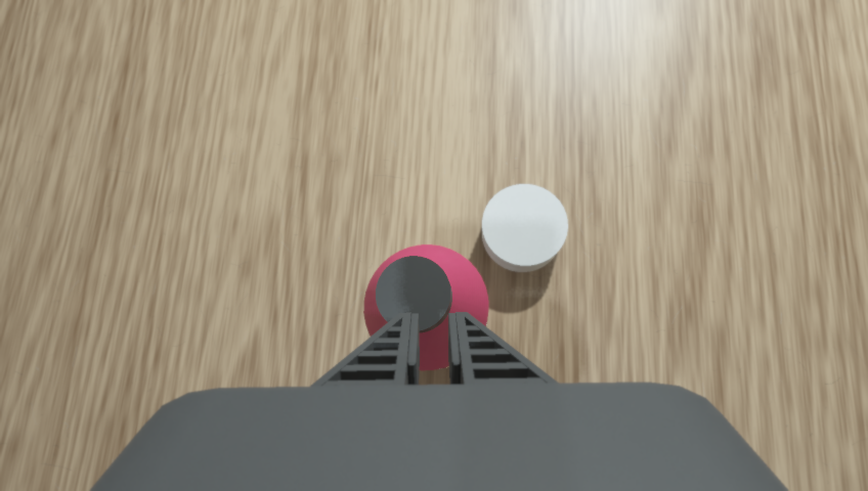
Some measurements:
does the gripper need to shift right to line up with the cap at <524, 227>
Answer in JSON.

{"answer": true}

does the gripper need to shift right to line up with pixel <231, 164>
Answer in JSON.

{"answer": false}

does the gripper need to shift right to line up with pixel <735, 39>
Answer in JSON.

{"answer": true}

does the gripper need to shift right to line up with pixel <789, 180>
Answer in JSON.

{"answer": true}

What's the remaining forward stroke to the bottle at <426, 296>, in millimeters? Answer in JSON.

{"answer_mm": 52}

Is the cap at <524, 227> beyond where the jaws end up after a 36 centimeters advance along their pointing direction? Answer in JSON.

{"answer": false}

